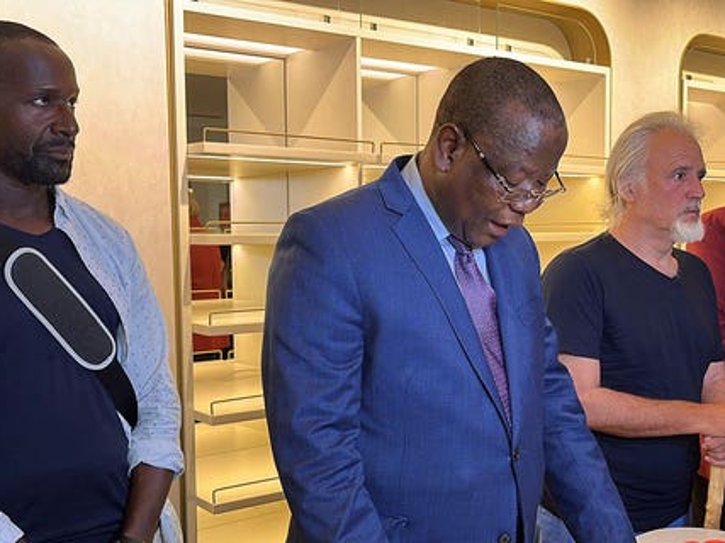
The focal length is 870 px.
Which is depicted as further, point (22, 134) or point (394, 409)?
point (22, 134)

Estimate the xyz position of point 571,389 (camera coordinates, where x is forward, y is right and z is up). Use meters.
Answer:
(1.49, 0.36, -0.20)

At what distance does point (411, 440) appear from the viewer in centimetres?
122

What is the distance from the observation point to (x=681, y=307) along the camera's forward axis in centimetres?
200

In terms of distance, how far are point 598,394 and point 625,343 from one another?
0.45 ft

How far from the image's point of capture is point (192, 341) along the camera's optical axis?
2.90 meters

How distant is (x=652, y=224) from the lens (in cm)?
204

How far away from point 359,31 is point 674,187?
4.50 ft

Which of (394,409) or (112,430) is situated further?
(112,430)

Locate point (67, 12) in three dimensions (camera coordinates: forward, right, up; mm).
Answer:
(2623, -885, 776)

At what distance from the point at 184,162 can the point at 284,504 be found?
1402 mm

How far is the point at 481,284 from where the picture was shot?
1326 mm

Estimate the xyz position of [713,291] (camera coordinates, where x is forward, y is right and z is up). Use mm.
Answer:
(2132, 864, -48)

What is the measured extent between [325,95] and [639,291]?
5.03 ft

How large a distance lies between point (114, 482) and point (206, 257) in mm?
1651

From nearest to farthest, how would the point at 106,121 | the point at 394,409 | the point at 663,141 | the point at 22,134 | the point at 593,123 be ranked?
the point at 394,409, the point at 22,134, the point at 663,141, the point at 106,121, the point at 593,123

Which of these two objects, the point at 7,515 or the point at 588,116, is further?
the point at 588,116

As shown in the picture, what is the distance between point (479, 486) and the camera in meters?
1.25

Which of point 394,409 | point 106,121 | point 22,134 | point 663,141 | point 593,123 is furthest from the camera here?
point 593,123

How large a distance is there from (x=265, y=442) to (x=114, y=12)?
1574 millimetres

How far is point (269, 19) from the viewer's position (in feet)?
9.20

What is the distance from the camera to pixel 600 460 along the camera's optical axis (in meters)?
1.46

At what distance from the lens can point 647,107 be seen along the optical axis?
175 inches
